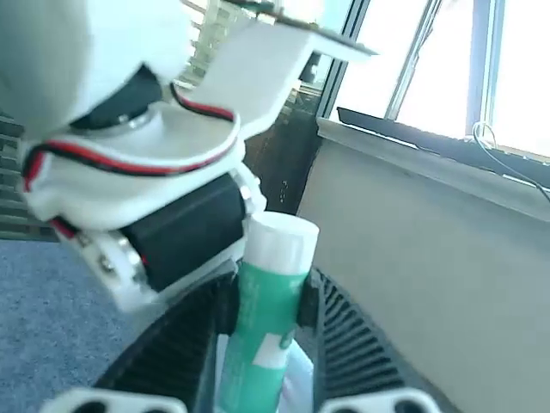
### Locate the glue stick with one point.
<262, 320>

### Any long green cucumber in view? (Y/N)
N

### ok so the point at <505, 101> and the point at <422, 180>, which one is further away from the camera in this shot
The point at <505, 101>

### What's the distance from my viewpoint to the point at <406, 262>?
521 mm

